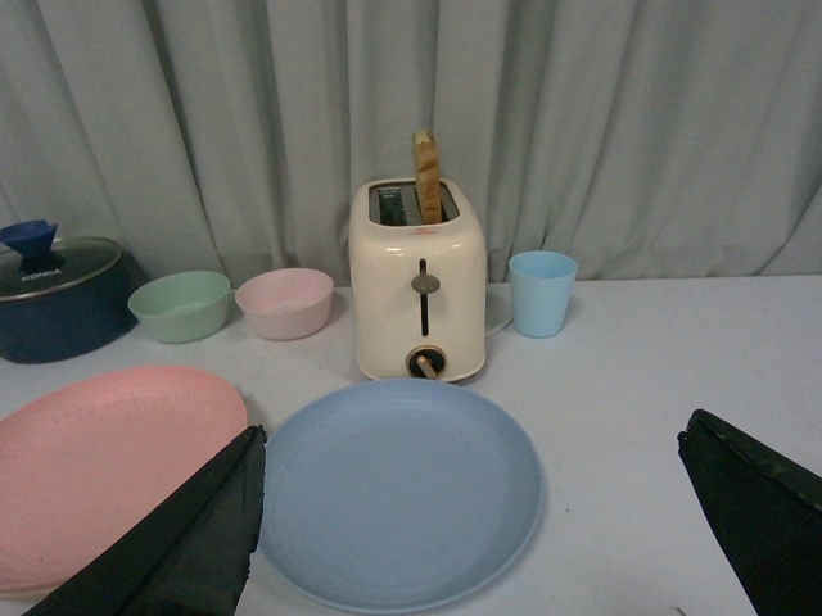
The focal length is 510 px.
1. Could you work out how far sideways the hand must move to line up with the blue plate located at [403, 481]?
0.6 inches left
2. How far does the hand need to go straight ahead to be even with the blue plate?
8.4 inches
